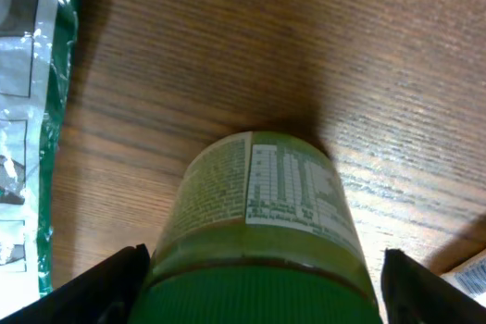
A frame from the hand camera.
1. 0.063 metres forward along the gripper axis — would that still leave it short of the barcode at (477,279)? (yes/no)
No.
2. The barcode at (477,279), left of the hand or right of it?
Right.
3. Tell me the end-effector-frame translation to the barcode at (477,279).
Right: 0.102 metres, then down: 0.039 metres, then forward: 0.031 metres.
